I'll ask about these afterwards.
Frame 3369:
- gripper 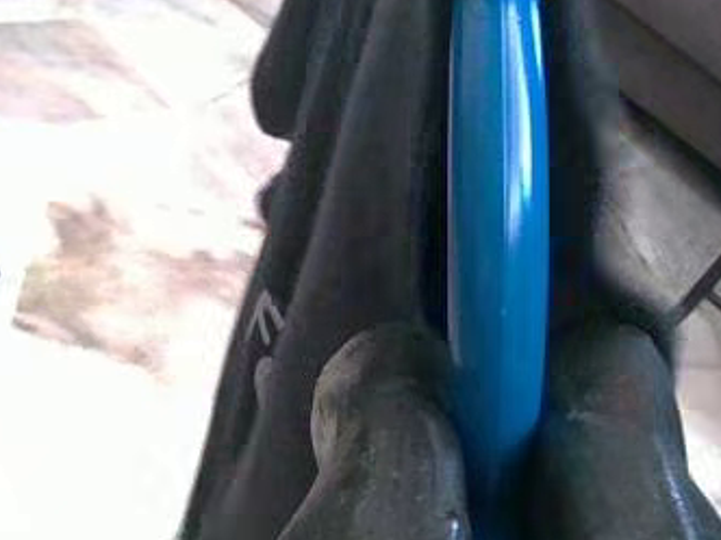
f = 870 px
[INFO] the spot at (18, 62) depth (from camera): 129 cm
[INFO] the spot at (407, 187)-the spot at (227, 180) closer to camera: The spot at (407, 187)
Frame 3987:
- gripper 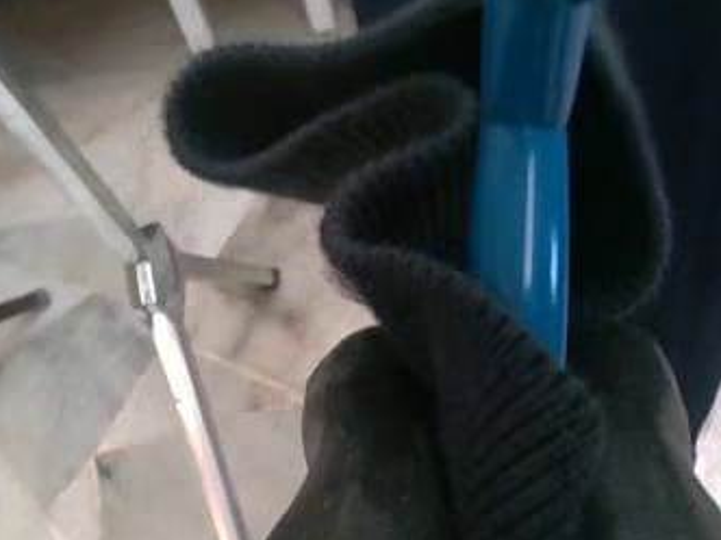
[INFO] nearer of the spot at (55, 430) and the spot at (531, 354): The spot at (531, 354)
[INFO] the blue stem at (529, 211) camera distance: 7 cm
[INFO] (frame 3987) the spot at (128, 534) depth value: 85 cm
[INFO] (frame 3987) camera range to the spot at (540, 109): 7 cm
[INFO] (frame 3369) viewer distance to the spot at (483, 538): 8 cm
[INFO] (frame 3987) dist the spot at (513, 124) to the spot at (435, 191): 1 cm
